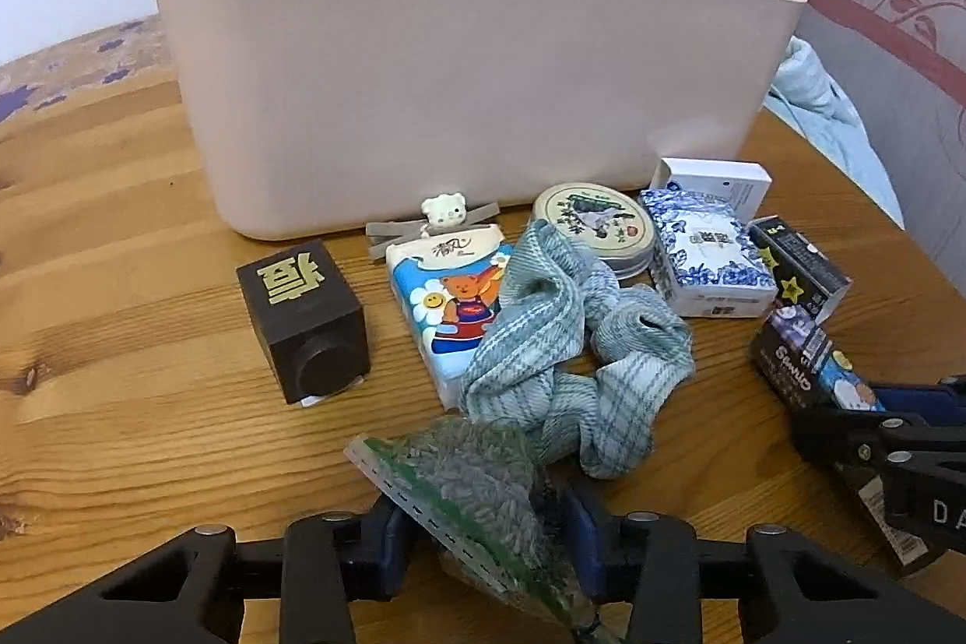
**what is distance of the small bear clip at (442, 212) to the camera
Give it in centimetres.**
22.9 cm

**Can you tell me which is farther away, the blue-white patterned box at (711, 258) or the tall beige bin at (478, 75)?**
The blue-white patterned box

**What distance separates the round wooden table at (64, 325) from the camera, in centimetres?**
20.0 cm

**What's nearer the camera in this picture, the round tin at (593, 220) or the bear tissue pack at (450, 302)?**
The bear tissue pack

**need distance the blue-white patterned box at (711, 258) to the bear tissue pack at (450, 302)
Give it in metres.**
0.111 m

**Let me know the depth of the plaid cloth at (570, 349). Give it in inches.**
6.6 in

